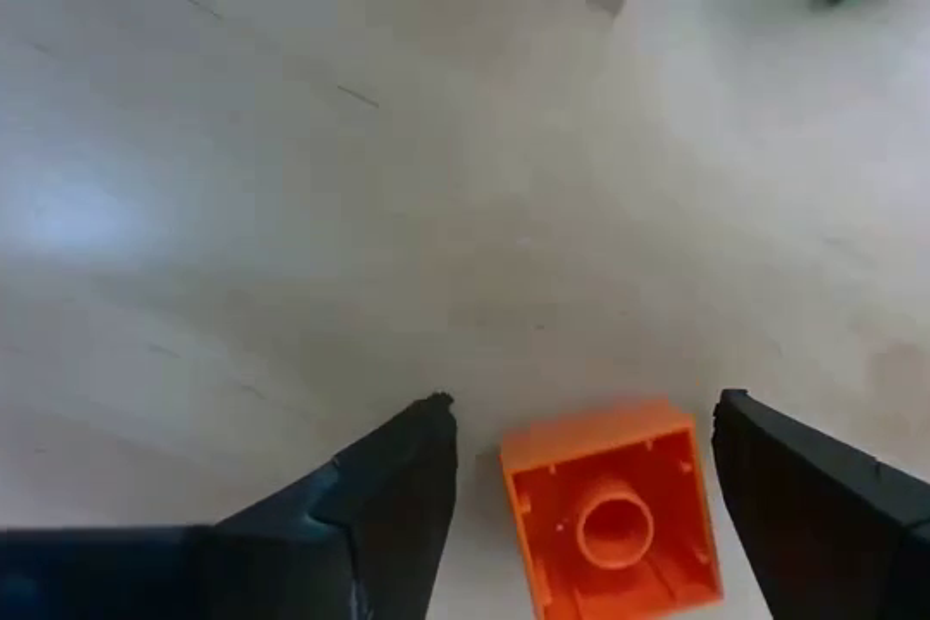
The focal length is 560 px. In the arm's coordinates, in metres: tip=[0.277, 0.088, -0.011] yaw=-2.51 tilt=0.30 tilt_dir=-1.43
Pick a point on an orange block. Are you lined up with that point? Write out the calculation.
Orange block: pixel (608, 507)
Spot straight below the gripper: (586, 412)
Offset right in the picture ≈ 0.000 m
Offset up in the picture ≈ -0.012 m
Picture right, in the arm's axes = (cos(yaw), sin(yaw)) = (cos(-2.51), sin(-2.51)) = (-0.807, -0.590)
Picture up, in the arm's axes = (-sin(yaw), cos(yaw)) = (0.590, -0.807)
Move = offset right × picture right + offset up × picture up = 0.000 × (-0.807, -0.590) + (-0.012) × (0.590, -0.807) = (-0.007, 0.010) m
Goal = tip + move = (0.277, 0.088) + (-0.007, 0.010) = (0.270, 0.098) m
Length of the move = √((-0.007)² + 0.010²) = 0.012 m
Lined up (within 0.02 m)? 0.012 < 0.02, so yes
